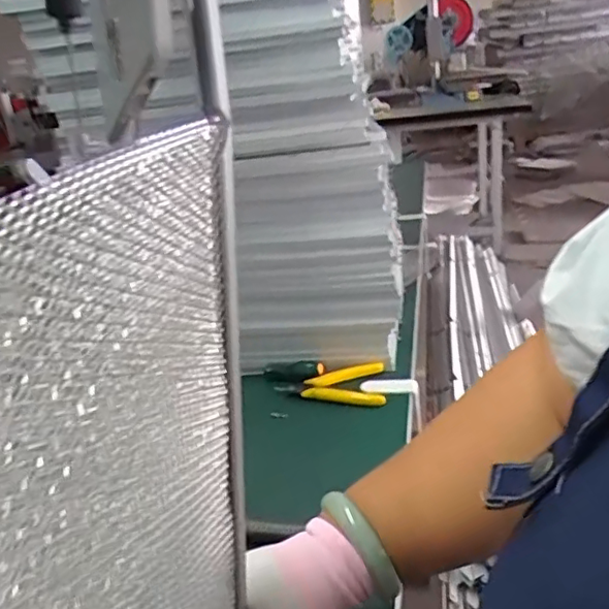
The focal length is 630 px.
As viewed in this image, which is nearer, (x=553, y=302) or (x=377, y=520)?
(x=553, y=302)

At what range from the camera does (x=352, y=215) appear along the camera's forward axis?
0.689m

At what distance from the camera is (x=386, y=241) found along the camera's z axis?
67.9 cm

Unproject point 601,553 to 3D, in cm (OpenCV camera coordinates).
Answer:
(10.6, 8.9, 22.4)

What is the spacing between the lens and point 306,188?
0.693m

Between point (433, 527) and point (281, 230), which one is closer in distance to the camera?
point (433, 527)

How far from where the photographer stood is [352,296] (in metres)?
0.714

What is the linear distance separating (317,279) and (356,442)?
188 millimetres

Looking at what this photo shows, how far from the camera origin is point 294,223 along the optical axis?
0.700m

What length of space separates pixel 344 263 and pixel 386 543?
36.7 cm

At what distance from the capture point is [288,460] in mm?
655

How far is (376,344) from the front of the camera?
72.4 cm

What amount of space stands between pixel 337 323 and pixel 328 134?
0.211m

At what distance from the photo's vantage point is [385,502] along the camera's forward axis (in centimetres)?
39.7

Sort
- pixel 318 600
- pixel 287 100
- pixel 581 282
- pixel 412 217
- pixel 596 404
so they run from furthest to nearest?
pixel 412 217 > pixel 287 100 > pixel 318 600 > pixel 581 282 > pixel 596 404

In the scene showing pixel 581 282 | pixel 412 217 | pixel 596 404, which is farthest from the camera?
pixel 412 217

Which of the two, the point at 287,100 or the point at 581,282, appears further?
the point at 287,100

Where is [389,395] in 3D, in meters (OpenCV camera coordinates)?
(0.091, 0.098, 0.673)

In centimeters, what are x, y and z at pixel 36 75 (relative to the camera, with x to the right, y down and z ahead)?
(-29.7, -25.3, 69.5)

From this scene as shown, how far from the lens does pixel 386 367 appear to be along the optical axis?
0.726 meters

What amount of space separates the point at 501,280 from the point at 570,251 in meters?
1.043

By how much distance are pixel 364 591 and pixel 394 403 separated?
30.9 cm

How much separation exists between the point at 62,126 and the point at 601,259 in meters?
0.619
